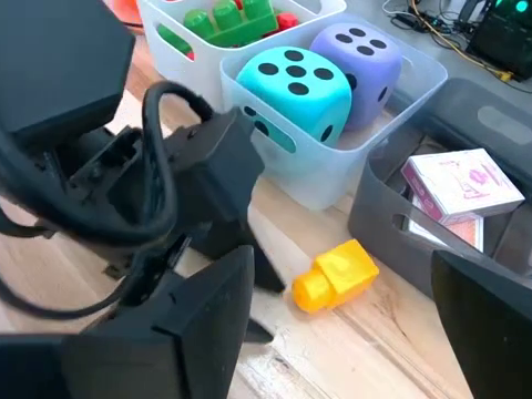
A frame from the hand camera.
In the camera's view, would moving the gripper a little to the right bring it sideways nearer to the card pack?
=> yes
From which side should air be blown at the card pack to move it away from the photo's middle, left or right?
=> left
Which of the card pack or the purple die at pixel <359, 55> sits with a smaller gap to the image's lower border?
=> the card pack
